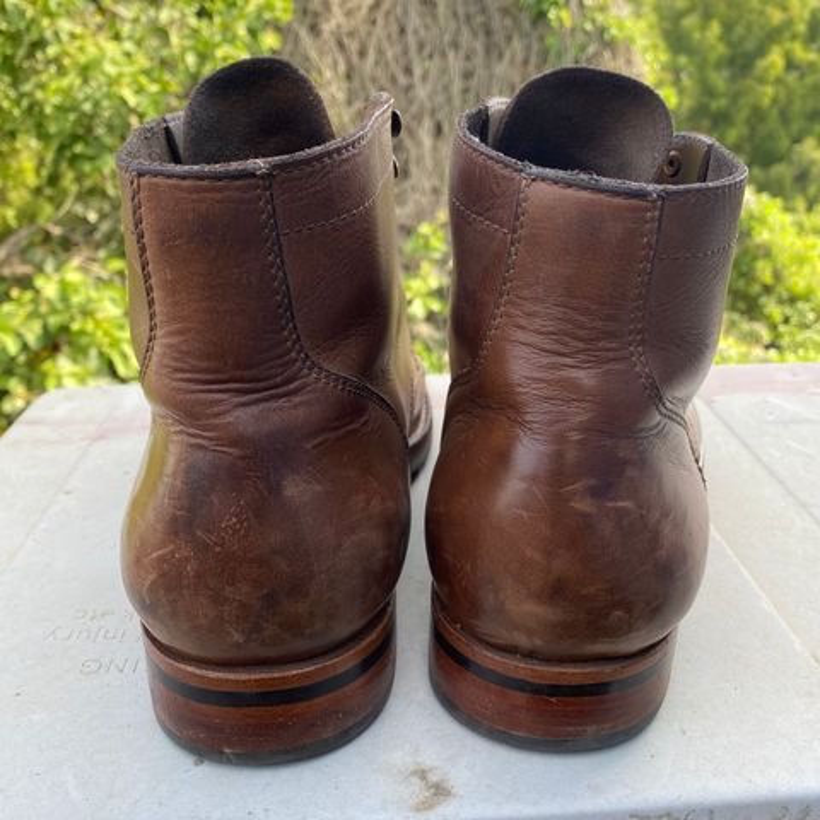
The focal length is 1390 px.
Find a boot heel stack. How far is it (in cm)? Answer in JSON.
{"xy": [274, 699], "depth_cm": 38.1}
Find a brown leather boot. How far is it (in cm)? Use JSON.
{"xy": [267, 412], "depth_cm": 36.7}
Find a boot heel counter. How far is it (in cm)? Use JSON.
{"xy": [269, 533], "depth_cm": 36.8}
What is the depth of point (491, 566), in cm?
37.7
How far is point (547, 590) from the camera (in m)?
0.37
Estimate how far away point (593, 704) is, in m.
0.39
